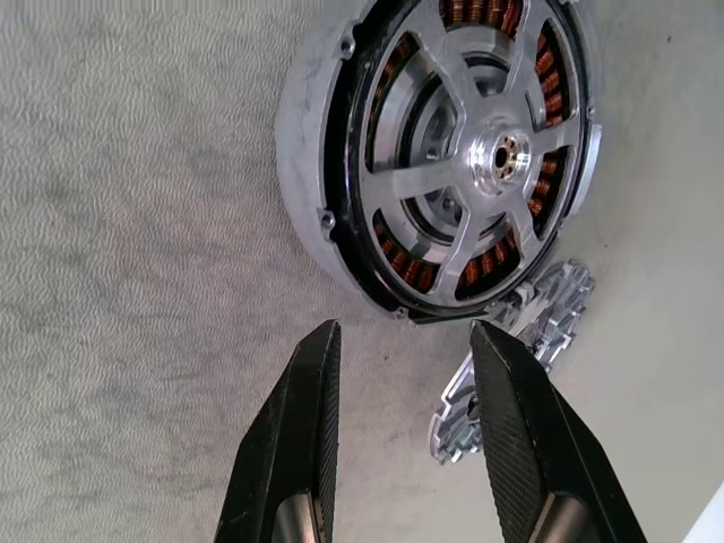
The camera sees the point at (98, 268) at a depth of 0.105 meters.
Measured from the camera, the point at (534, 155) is 0.132 meters away.
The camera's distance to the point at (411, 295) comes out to 0.116 meters.
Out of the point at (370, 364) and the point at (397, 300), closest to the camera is the point at (397, 300).
